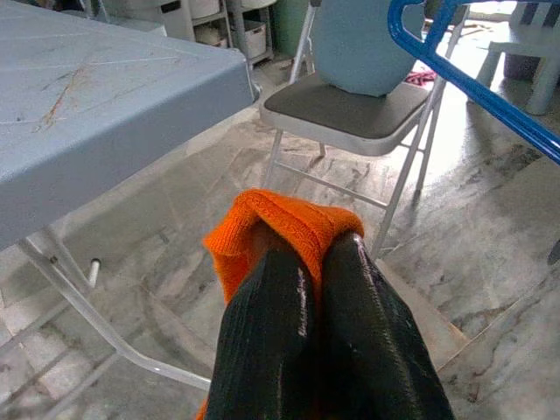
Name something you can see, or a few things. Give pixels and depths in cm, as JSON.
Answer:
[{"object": "orange cloth", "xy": [281, 220], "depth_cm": 8.0}]

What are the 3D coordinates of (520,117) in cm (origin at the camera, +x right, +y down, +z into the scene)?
(11.8, -4.7, 17.3)

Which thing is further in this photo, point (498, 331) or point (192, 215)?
point (192, 215)

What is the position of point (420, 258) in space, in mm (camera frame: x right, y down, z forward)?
(383, 127, 973)

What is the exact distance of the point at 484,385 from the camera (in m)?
0.740

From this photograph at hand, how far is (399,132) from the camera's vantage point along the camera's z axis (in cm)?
77.3

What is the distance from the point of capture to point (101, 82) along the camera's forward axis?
0.290 meters

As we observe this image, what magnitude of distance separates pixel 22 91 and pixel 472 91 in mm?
325

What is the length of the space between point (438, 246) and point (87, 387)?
0.953m

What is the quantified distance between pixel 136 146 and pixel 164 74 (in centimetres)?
7.5

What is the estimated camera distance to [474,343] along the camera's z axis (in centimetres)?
80.2

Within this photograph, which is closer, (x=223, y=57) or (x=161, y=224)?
(x=223, y=57)

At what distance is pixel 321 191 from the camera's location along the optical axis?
1.193m

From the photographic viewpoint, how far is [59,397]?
2.580ft

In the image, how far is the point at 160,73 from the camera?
0.299 metres

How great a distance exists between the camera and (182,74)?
29.4 cm

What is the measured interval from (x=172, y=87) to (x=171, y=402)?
715 millimetres

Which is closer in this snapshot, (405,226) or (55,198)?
(55,198)
